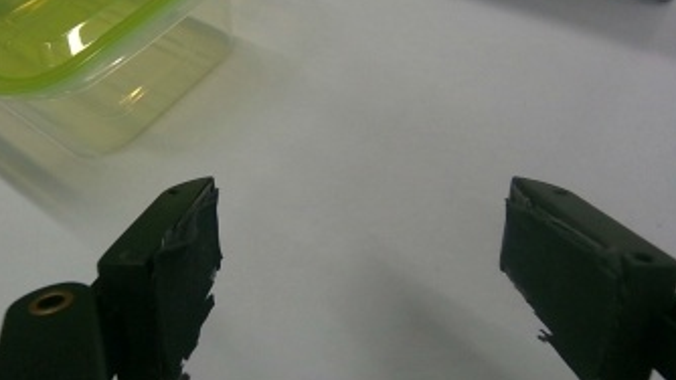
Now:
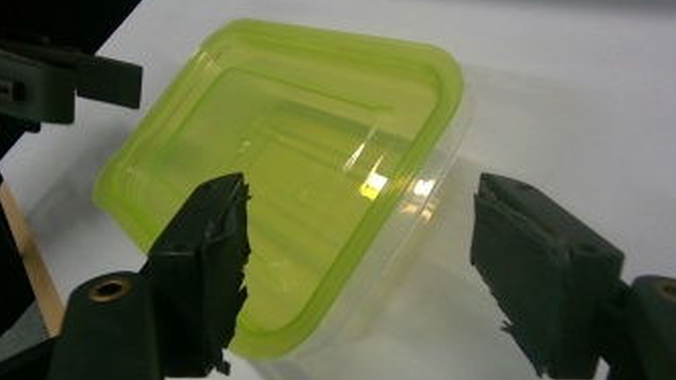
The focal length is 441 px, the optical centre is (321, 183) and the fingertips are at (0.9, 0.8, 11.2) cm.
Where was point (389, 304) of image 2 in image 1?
[153, 128]
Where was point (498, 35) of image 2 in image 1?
out of view
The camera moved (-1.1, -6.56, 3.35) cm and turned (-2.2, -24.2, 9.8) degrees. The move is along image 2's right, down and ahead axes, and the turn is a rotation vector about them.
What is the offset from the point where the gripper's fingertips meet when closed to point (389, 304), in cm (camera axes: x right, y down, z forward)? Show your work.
Same point in image 1: (153, 128)
Lens distortion: small
With the camera's turn undone = (153, 128) rotated by (2.2, 24.2, -9.8) degrees = (338, 127)
Disparity in y = 127 − 304 = -177 px
Pixels from centre = 127 − 183 = -56 px
Depth = (focal length × move down − pixels from centre × move ahead) ÷ disparity = (441 × (-6.56) − (-56) × 3.35) ÷ (-177) = (-2892.96 − (-187.6)) ÷ (-177) = -2705.36 ÷ (-177) = 15.3 cm
Right of the camera = (x − centre x) × depth ÷ focal length = (389 − 321) × 15.3 ÷ 441 = 2.4 cm
Down from the camera = (y − centre y) × depth ÷ focal length = (304 − 183) × 15.3 ÷ 441 = 4.2 cm
Offset = (right, down, depth) − fingertips = (2.4, 4.2, 15.3) − (0.9, 0.8, 11.2) = (1.5, 3.4, 4.1) cm
Between the fingers? no
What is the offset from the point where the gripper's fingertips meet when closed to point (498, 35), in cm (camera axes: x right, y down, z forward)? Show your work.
Same point in image 1: out of view, so can't triangulate
Estimated depth ≈ 19.1 cm
Right of the camera = (x − centre x) × depth ÷ focal length = (498 − 321) × 19.1 ÷ 441 = 7.7 cm
Down from the camera = (y − centre y) × depth ÷ focal length = (35 − 183) × 19.1 ÷ 441 = -6.4 cm
Offset = (right, down, depth) − fingertips = (7.7, -6.4, 19.1) − (0.9, 0.8, 11.2) = (6.8, -7.2, 7.9) cm
Between the fingers? no
